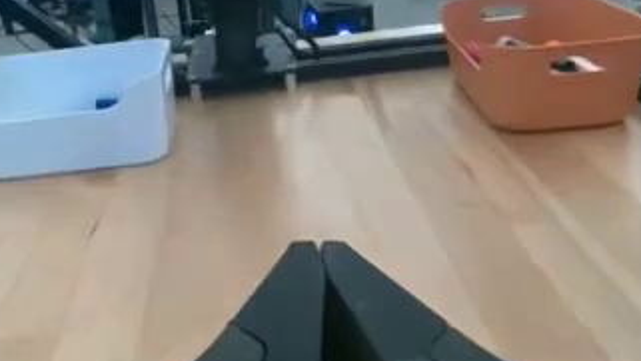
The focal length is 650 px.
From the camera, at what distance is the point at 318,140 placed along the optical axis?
0.549 m

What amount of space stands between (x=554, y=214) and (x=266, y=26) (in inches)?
16.24

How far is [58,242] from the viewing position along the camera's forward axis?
436 millimetres

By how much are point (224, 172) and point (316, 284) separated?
0.429 metres

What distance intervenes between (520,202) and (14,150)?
16.23 inches

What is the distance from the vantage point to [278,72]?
0.713 m

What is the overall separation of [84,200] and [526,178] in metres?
0.327

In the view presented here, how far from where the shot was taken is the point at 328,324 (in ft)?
0.288

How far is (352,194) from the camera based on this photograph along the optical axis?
456 millimetres

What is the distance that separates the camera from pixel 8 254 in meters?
0.425

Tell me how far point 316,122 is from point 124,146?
17.2 centimetres

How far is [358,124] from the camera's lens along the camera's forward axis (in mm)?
576

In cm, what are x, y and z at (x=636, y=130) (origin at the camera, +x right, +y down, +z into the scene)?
(25.5, -4.1, 55.5)

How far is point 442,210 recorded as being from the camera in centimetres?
42.8

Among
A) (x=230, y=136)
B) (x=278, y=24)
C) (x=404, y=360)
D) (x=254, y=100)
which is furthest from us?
(x=278, y=24)

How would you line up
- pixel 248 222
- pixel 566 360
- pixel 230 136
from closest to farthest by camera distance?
pixel 566 360 < pixel 248 222 < pixel 230 136

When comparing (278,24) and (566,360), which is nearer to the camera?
(566,360)

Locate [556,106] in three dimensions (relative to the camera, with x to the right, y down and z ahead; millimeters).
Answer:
(190, -61, 550)

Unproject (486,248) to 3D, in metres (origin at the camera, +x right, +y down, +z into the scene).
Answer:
(0.094, 0.039, 0.383)

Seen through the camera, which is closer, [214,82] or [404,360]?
[404,360]

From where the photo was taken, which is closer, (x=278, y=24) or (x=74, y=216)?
(x=74, y=216)

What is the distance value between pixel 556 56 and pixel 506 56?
3.8 centimetres

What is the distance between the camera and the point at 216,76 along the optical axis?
70.8cm
